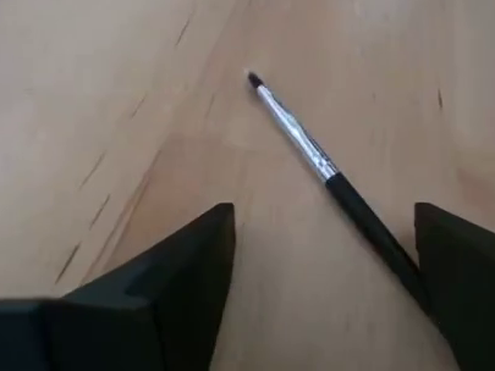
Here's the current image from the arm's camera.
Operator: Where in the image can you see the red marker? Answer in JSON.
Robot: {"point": null}
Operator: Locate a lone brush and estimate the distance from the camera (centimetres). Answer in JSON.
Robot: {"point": [326, 171], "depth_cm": 11.9}
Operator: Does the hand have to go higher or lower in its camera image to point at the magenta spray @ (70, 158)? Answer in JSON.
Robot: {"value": null}
